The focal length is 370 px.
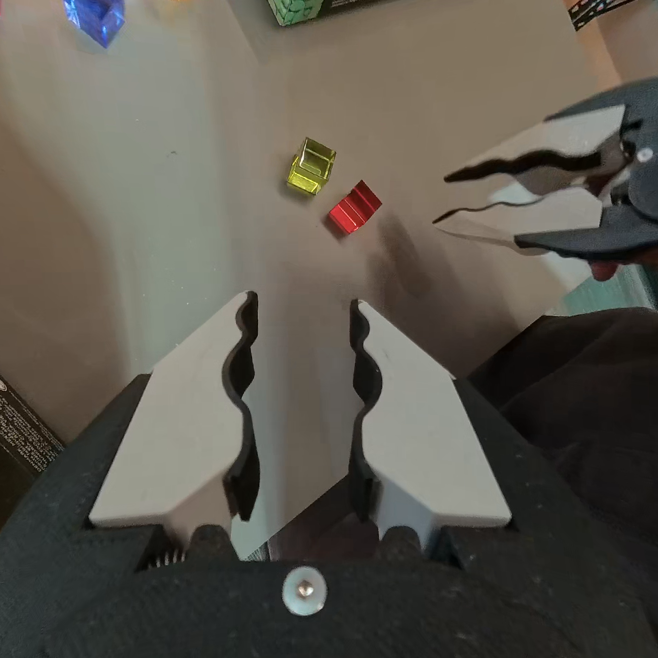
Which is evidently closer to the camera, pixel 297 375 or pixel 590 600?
pixel 590 600

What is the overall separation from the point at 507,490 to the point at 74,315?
246mm

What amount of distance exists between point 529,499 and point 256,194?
0.849 feet

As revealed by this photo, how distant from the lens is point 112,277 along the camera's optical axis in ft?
0.758

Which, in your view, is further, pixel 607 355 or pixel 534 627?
pixel 607 355

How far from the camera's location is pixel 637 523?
197mm

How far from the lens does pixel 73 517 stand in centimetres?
6.0

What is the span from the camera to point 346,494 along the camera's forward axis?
0.949ft

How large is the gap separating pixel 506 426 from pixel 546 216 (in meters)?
0.183

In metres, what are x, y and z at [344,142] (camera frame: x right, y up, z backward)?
(0.012, 0.150, -0.305)

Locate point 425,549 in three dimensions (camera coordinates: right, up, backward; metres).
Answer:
(0.017, -0.039, -0.065)

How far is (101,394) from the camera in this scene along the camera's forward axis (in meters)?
0.223

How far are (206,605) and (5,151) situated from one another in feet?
0.918

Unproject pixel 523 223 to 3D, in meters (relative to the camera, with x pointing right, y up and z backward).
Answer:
(0.115, 0.062, -0.227)

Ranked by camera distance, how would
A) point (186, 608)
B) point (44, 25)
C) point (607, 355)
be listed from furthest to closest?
point (607, 355) > point (44, 25) > point (186, 608)

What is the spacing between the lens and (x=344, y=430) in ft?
0.945

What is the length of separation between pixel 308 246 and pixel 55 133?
175 millimetres

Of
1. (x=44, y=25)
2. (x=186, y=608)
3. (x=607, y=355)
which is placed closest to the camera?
(x=186, y=608)

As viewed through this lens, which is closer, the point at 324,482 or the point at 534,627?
the point at 534,627

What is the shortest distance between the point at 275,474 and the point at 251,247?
0.543 feet

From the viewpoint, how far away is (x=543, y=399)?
29.1 centimetres

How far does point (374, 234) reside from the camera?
1.019ft

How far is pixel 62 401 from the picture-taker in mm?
215
